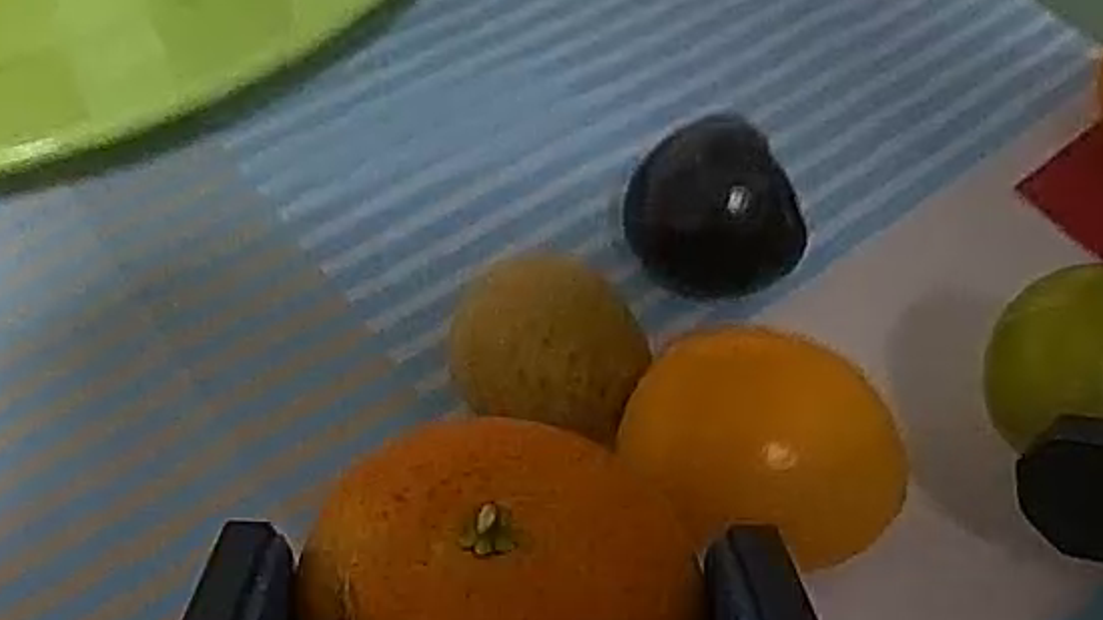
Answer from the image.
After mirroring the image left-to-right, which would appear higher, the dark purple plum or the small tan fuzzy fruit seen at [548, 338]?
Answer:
The dark purple plum.
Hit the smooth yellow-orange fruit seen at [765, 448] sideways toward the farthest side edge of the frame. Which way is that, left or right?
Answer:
Left.
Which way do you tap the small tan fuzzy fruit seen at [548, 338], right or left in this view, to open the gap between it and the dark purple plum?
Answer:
Left.
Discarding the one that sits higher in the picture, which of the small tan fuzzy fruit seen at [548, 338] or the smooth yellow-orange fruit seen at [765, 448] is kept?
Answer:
The smooth yellow-orange fruit.
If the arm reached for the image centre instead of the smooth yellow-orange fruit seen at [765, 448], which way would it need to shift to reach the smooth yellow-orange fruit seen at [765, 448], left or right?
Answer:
Right.
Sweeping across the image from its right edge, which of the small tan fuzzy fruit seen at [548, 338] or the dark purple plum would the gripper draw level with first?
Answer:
The dark purple plum.
